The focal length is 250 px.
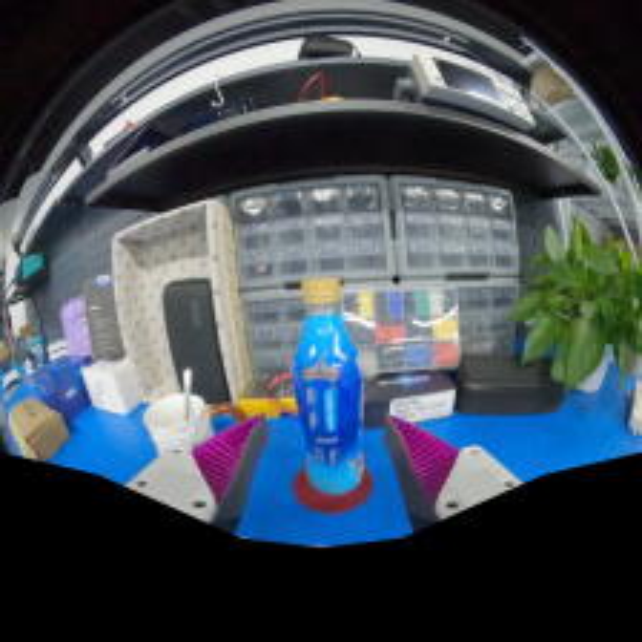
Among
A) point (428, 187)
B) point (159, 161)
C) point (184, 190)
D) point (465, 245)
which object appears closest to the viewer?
point (159, 161)

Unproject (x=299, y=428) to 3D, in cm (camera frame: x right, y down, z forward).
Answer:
(-3.5, 16.4, 35.1)

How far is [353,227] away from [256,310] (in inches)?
8.89

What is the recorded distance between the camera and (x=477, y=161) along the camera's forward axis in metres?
0.361

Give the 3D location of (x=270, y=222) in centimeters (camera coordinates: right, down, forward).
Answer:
(-9.0, -17.0, 40.8)

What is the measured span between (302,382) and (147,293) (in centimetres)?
44.4

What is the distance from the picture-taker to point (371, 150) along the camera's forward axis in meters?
0.386

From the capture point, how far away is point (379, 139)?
0.327 m

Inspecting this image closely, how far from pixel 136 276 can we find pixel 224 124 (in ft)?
1.151

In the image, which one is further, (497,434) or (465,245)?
(465,245)

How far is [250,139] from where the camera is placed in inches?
11.45

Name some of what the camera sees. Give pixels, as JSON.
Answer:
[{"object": "blue counter", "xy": [531, 437]}]

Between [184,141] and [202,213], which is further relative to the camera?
[202,213]

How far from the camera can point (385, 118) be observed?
0.250 metres

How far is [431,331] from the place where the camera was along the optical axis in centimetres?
37.3

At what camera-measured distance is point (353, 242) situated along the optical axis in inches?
15.97

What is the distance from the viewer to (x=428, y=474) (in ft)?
0.266

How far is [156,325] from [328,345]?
1.460ft
